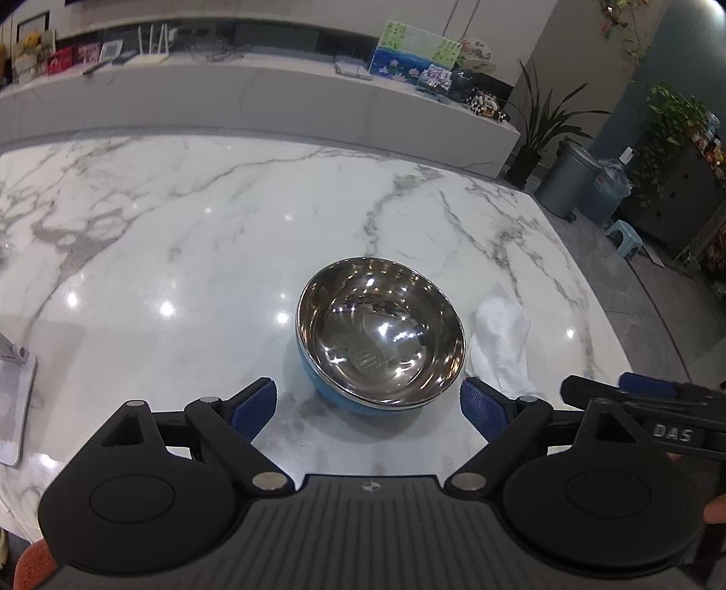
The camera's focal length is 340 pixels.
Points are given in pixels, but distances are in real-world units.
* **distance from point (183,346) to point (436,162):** 1.48 meters
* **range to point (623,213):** 1.77 meters
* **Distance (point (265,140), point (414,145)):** 1.08 meters
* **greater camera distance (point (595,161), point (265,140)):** point (595,161)
